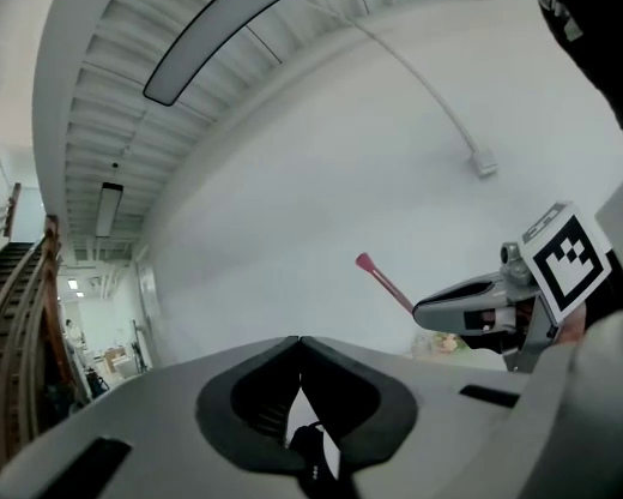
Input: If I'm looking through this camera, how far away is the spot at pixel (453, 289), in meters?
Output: The spot at pixel (453, 289) sits about 0.205 meters away.
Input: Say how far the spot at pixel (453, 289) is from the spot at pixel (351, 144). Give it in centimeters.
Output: My estimate is 73.7 centimeters.
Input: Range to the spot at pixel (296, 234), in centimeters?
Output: The camera is 86.3 centimeters from the spot at pixel (296, 234).
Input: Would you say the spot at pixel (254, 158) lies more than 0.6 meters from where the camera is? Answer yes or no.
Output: yes
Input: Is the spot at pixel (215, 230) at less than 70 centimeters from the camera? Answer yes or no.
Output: no
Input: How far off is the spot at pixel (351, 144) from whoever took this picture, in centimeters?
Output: Roughly 73.1 centimeters from the viewpoint.
